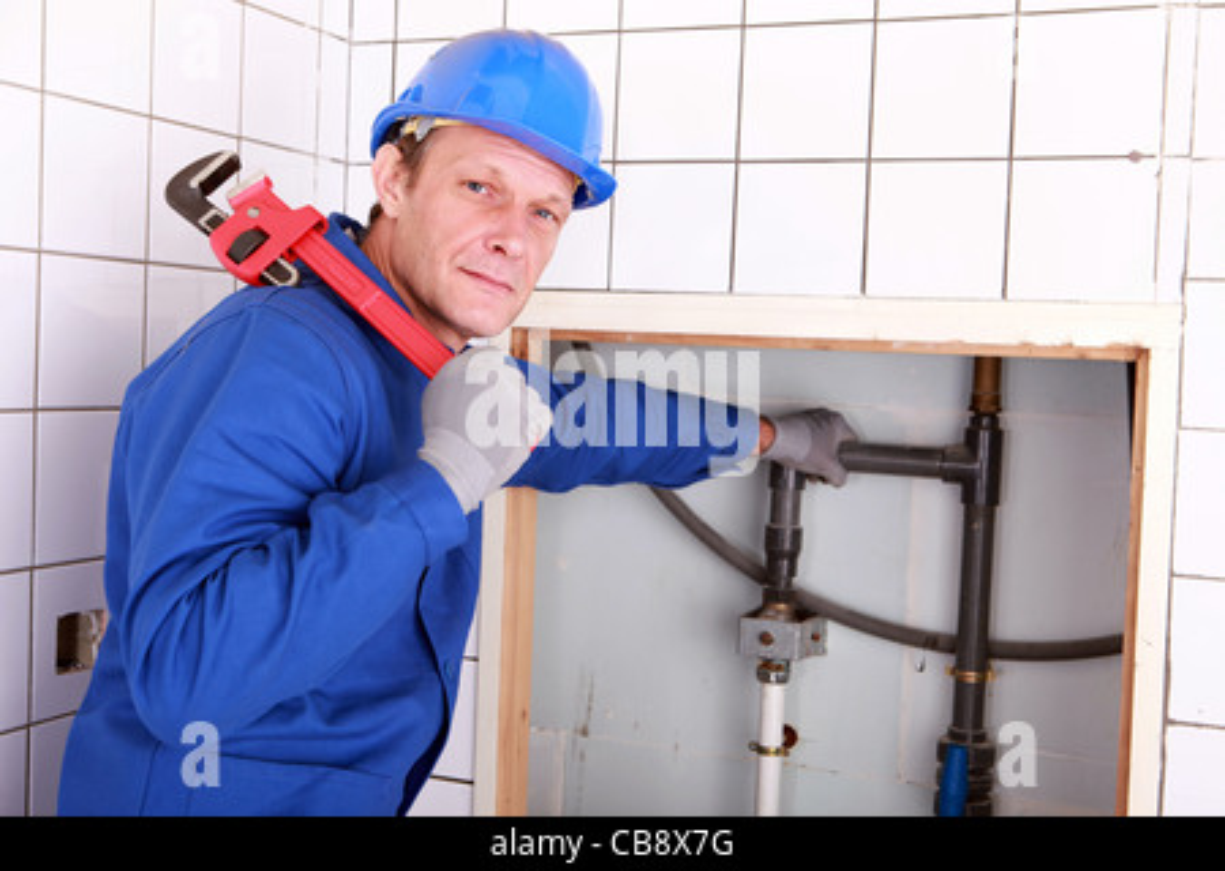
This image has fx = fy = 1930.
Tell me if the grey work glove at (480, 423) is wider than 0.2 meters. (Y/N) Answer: N
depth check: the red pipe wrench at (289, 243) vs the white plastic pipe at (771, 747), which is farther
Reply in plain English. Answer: Measured from the camera, the farther of the red pipe wrench at (289, 243) and the white plastic pipe at (771, 747) is the white plastic pipe.
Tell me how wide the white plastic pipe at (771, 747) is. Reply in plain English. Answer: For the white plastic pipe at (771, 747), the width is 0.03 meters.
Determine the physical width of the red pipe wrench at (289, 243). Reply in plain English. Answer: Side to side, the width of the red pipe wrench at (289, 243) is about 0.09 meters.
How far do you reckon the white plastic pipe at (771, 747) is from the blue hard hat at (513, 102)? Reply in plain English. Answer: distance from the white plastic pipe at (771, 747) to the blue hard hat at (513, 102) is roughly 1.09 meters
